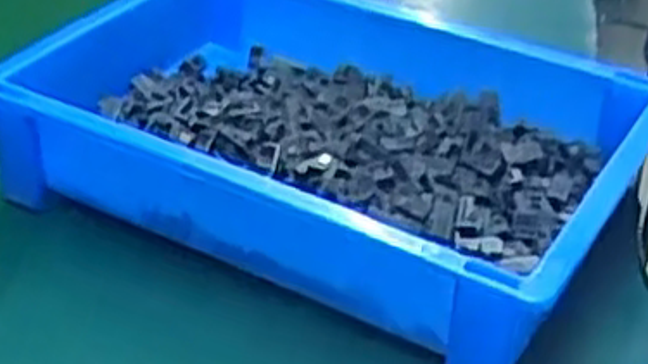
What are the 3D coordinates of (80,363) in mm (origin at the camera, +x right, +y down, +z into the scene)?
(-109, 81, 485)

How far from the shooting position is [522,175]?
1.853 feet

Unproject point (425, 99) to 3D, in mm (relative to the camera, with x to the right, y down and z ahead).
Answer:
(57, -46, 616)

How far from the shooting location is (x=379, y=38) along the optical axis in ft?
2.11

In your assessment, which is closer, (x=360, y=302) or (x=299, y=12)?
(x=360, y=302)

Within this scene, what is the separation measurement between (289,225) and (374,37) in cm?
20.1

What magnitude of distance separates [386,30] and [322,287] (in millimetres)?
201

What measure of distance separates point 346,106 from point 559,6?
0.36m

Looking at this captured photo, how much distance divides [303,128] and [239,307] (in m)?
0.11

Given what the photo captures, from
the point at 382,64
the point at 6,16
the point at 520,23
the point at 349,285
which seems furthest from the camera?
the point at 6,16

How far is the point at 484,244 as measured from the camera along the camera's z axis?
517mm

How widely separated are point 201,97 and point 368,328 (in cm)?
19.2

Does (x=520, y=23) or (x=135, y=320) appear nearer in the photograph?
(x=135, y=320)

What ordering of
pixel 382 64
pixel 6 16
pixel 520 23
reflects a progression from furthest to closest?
pixel 6 16 → pixel 520 23 → pixel 382 64

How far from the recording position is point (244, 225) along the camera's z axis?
49.6 centimetres

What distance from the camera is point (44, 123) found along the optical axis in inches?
20.79

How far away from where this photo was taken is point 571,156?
0.59 metres

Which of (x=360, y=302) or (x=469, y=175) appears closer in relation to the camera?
(x=360, y=302)

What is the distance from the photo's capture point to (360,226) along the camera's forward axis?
457 millimetres

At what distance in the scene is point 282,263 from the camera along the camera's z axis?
500 mm

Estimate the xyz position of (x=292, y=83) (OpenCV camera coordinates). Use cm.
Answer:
(-1.8, -5.7, 63.0)

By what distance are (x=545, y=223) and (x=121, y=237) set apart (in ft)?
0.69

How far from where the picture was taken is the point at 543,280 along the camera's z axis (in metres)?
0.44
